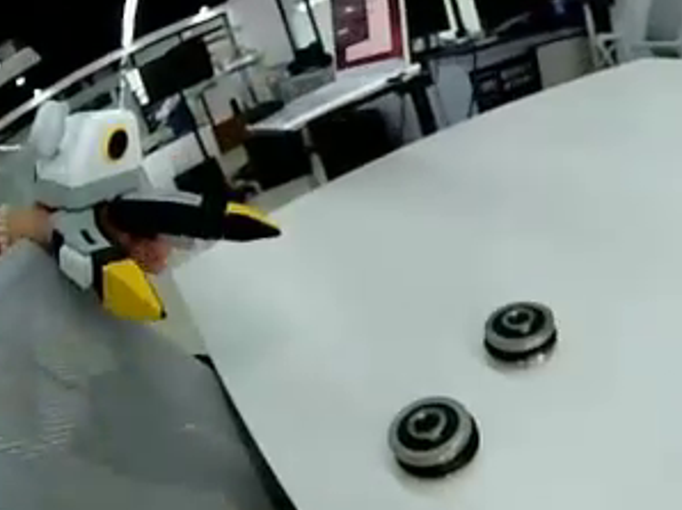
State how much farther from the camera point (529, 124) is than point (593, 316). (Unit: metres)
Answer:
0.420 metres
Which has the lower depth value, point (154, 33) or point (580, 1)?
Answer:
point (580, 1)
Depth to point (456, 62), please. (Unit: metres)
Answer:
2.098 metres
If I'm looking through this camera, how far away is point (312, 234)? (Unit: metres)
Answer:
0.556 metres
